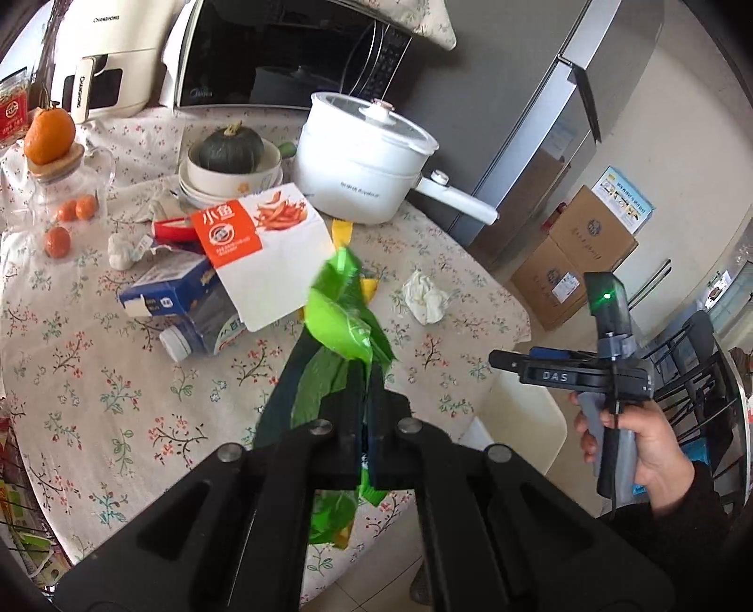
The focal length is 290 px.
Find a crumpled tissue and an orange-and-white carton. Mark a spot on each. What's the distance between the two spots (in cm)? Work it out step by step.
Crumpled tissue: pixel (426, 297), depth ≈ 36.9 cm
Orange-and-white carton: pixel (263, 245), depth ≈ 25.7 cm
Gap across the image ≈ 18.2 cm
Depth gap = 36.9 - 25.7 = 11.2 cm
Straight-line distance = √(gap across the image² + depth gap²) = √(18.2² + 11.2²) = 21.4 cm
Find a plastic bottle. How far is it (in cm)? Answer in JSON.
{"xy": [202, 334], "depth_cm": 21.9}
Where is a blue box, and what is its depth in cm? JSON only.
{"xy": [164, 287], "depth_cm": 19.1}
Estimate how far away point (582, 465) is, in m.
0.708
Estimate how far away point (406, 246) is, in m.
0.517
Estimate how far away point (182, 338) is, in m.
0.214
